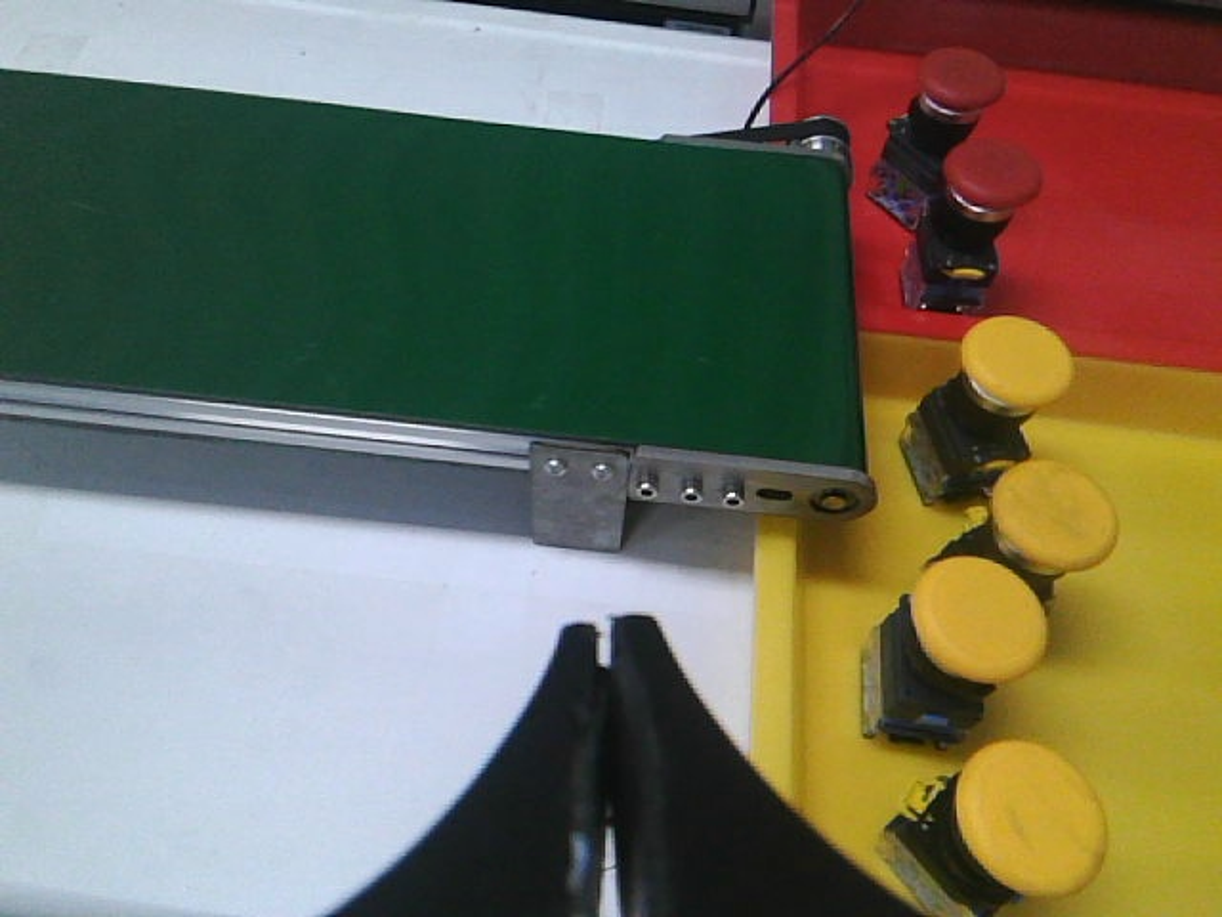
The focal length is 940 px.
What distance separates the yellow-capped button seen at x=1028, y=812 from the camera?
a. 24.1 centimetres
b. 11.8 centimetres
a
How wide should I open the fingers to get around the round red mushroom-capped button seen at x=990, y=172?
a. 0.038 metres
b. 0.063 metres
a
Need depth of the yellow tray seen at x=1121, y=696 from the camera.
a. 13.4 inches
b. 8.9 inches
a
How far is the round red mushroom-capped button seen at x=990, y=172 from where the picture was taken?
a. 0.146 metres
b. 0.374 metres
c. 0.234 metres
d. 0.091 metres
b
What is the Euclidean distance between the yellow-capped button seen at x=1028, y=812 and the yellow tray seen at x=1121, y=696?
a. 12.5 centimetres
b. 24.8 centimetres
a
